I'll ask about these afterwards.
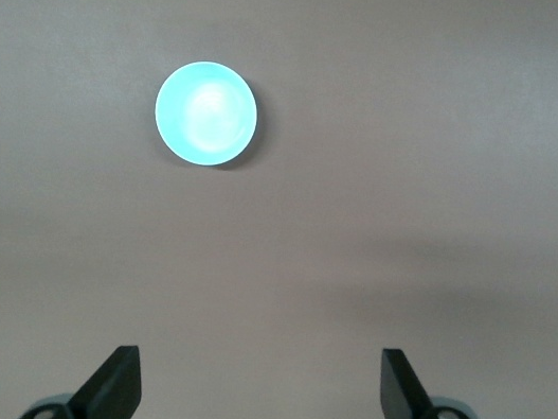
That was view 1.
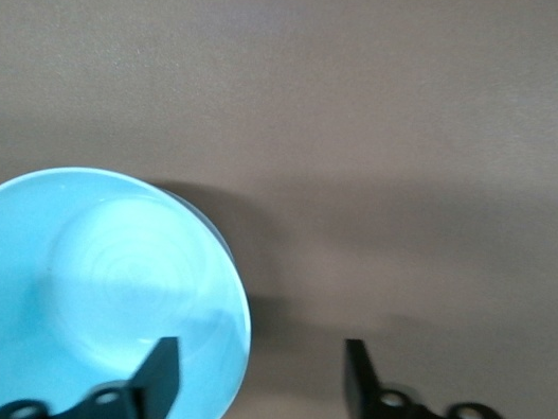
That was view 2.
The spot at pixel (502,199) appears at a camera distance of eighteen centimetres.
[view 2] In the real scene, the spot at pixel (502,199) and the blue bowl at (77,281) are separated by twenty centimetres, point to point.
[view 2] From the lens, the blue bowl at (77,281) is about nineteen centimetres away.
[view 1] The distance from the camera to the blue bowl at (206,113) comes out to fifty-two centimetres.
